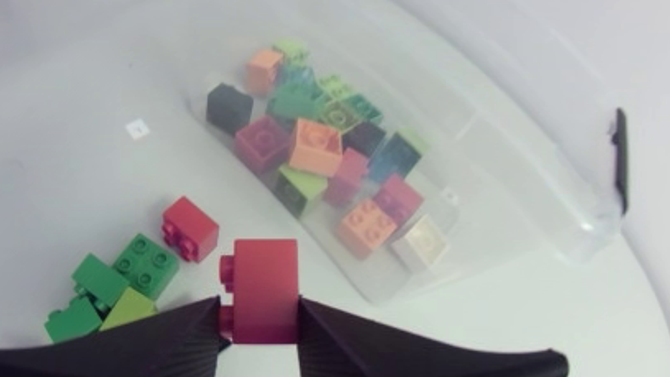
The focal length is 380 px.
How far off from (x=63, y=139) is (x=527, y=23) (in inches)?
14.47

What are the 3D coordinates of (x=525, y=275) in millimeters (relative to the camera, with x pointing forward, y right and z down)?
(327, 190, 80)

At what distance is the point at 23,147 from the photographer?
0.23 meters

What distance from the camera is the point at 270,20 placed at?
16.2 centimetres

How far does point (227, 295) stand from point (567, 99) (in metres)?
0.27

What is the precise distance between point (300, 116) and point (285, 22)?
5.3 cm

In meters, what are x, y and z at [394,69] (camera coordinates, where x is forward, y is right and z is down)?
(0.123, 0.021, -0.040)

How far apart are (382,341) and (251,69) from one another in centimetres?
17.4

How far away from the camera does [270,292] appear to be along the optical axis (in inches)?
3.86

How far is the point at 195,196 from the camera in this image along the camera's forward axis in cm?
25.6

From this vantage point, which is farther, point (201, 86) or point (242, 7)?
point (201, 86)

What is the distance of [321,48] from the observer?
0.495ft

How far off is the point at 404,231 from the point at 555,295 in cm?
25.8

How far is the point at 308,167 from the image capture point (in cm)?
21.7

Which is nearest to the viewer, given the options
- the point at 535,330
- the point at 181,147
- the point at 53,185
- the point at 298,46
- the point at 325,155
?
the point at 298,46

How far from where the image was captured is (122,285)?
0.18m

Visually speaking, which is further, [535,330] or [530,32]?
[535,330]

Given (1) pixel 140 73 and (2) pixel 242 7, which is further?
(1) pixel 140 73

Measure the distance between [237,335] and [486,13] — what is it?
267 mm

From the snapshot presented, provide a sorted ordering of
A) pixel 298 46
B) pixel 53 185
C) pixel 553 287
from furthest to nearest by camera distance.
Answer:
pixel 553 287
pixel 53 185
pixel 298 46

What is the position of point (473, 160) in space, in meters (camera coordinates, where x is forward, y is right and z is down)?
(0.118, 0.046, -0.009)

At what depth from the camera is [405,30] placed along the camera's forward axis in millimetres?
290

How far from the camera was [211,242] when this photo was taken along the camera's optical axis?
225mm
